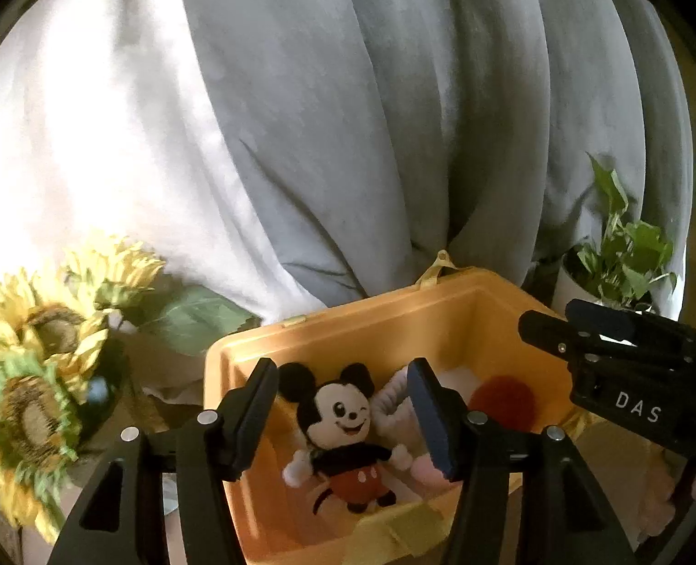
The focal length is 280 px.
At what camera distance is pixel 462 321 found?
29.0 centimetres

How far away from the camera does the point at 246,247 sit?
262 mm

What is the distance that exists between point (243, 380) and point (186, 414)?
0.177 metres

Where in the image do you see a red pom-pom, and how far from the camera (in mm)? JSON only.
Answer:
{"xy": [506, 404], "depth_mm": 217}

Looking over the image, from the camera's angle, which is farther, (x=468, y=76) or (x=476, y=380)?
(x=476, y=380)

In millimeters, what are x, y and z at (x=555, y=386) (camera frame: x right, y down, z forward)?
(188, 92, 190)

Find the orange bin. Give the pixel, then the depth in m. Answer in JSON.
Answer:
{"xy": [346, 319], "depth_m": 0.239}

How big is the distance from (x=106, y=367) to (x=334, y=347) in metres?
0.189

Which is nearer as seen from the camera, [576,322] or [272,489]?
[576,322]

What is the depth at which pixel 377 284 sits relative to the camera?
0.289 meters

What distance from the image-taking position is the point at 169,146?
0.570 ft

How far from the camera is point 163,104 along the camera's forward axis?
16.5cm

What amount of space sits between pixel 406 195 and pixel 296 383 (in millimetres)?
195

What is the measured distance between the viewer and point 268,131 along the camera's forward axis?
0.208 m

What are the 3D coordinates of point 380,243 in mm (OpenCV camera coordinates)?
(30, -37, 262)

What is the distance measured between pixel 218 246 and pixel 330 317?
11.7cm

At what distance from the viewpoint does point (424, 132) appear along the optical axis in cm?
21.8

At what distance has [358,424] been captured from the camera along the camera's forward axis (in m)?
0.198

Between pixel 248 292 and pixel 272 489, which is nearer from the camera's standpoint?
pixel 272 489
